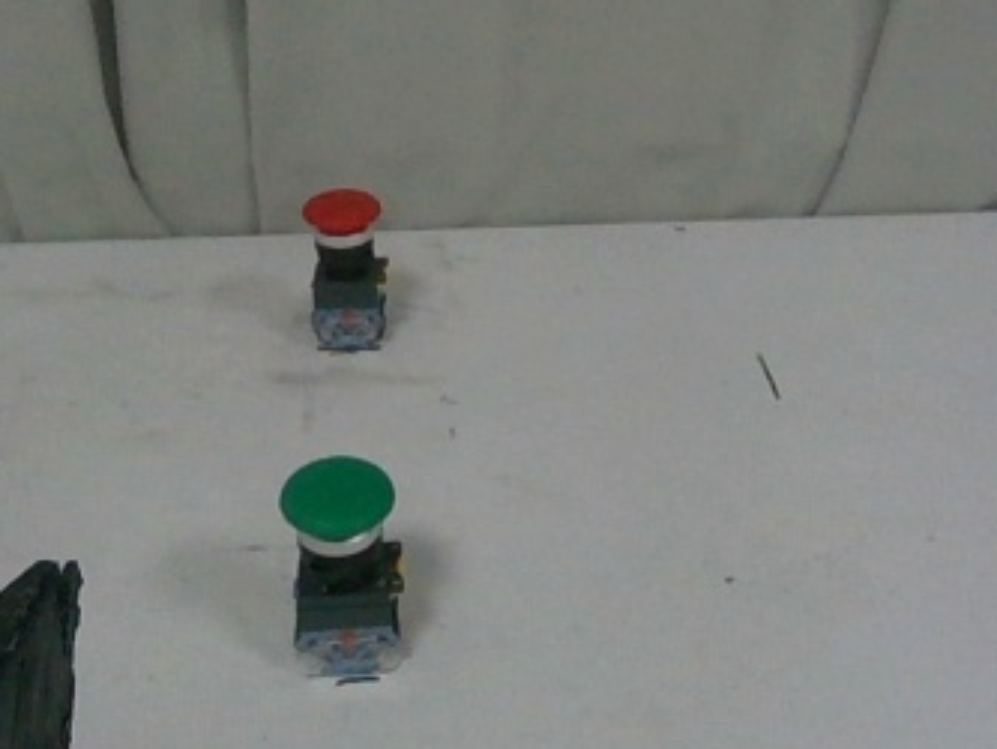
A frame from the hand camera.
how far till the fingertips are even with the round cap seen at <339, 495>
Approximately 234 mm
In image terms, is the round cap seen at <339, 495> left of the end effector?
Yes
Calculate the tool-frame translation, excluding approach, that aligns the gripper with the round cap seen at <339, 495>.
Left by 35 mm and down by 185 mm
